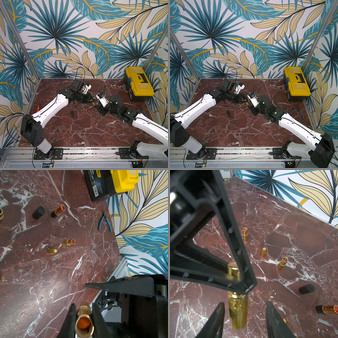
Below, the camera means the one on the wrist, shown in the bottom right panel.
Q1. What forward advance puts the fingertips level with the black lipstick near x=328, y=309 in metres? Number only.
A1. 0.088

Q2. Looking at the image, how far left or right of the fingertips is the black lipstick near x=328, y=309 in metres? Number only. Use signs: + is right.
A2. 0.205

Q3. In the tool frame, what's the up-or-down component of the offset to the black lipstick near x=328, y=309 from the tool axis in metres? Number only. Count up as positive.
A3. -0.132

